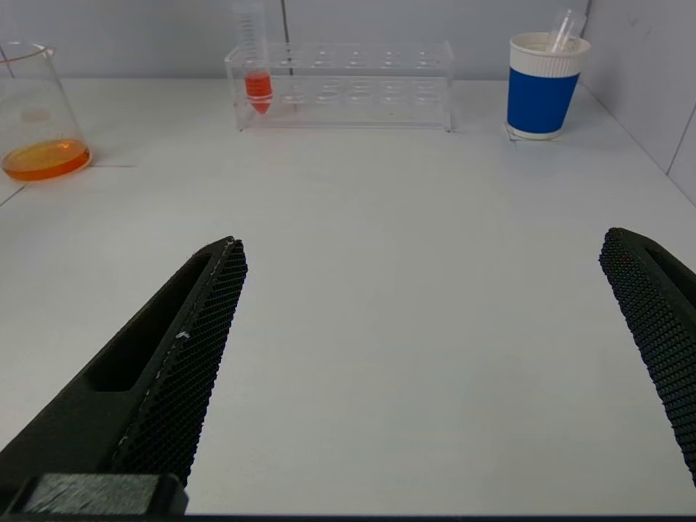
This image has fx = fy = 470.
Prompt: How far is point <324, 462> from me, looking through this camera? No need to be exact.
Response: 9 inches.

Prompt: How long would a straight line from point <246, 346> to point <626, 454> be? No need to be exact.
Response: 8 inches.

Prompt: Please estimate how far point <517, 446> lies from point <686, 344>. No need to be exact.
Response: 6 inches.

